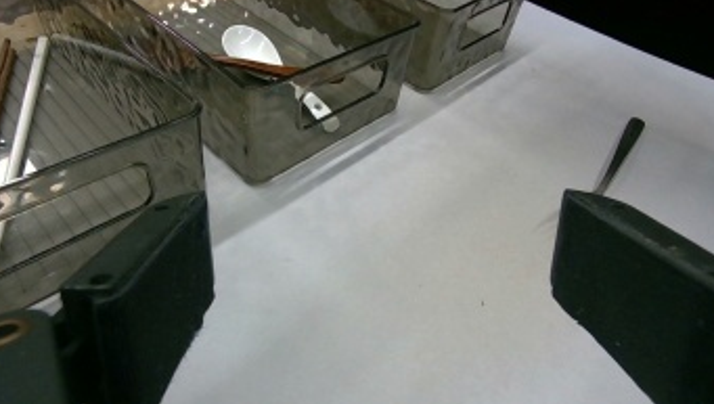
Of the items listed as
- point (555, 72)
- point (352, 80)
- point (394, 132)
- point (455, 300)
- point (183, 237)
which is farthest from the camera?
point (555, 72)

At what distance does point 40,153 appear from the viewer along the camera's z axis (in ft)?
0.933

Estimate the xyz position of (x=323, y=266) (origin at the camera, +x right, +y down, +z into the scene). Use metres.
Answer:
(-0.019, 0.037, 0.262)

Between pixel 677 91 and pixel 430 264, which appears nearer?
pixel 430 264

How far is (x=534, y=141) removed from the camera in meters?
0.375

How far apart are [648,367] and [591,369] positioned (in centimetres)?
19.3

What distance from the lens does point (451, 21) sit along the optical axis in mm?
352

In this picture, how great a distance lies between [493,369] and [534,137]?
8.50 inches

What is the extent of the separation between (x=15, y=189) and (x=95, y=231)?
0.048m

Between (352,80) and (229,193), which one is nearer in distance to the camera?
(229,193)

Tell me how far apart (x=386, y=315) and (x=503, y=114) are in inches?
9.10

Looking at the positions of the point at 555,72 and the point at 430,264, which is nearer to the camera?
the point at 430,264

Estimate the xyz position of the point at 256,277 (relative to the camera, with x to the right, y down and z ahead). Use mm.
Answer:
(-55, 41, 251)

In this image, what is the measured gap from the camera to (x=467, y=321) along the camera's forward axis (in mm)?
252

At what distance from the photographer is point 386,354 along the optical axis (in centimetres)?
23.2

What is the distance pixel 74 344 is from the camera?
63 millimetres

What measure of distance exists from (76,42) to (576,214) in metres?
0.358

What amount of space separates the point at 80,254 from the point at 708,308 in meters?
0.241

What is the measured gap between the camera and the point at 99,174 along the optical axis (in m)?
0.198

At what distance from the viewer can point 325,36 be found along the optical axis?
15.65 inches

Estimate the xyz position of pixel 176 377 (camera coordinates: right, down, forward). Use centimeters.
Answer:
(-8.3, 8.1, 21.0)

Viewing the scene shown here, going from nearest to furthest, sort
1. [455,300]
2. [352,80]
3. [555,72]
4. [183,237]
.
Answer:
[183,237]
[455,300]
[352,80]
[555,72]

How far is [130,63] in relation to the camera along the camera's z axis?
26.3 centimetres
